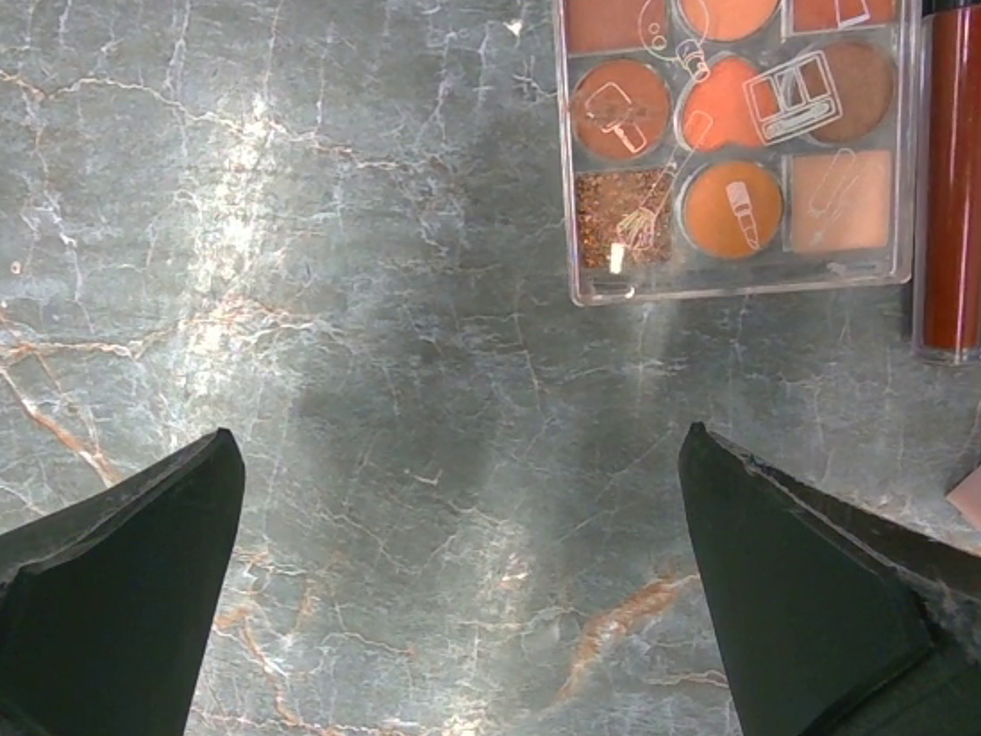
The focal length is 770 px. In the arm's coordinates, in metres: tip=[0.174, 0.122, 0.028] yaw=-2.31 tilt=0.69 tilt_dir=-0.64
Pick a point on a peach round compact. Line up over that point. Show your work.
Peach round compact: pixel (742, 36)
Where the gripper would land: (468, 417)
Gap right in the picture ≈ 0.052 m
Gap up in the picture ≈ 0.077 m
Picture right, in the arm's axes = (cos(yaw), sin(yaw)) = (cos(-2.31), sin(-2.31)) = (-0.674, -0.739)
Picture up, in the arm's axes = (-sin(yaw), cos(yaw)) = (0.739, -0.674)
Move = gap right × picture right + gap up × picture up = 0.052 × (-0.674, -0.739) + 0.077 × (0.739, -0.674) = (0.022, -0.090) m
Goal = tip + move = (0.174, 0.122) + (0.022, -0.090) = (0.196, 0.032) m
Distance to move = √(0.022² + (-0.090)²) = 0.093 m
Lined up already (within 0.02 m)? 0.093 ≥ 0.02, so no
